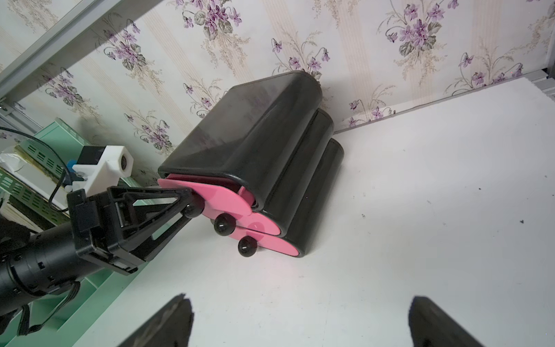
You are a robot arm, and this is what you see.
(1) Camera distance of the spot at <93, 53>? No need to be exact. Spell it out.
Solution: Twenty-two inches.
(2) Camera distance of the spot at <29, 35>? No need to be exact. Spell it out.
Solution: Twenty-one inches.
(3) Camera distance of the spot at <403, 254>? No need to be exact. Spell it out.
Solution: Eleven inches.
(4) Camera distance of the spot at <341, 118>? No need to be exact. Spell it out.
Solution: Twenty-one inches.
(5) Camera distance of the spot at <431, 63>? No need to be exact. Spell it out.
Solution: Sixteen inches.
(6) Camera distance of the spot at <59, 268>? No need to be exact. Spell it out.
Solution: Ten inches.
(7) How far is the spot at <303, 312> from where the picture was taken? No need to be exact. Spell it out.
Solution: Twelve inches.
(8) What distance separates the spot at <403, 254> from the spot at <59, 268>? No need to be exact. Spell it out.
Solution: Fifteen inches.
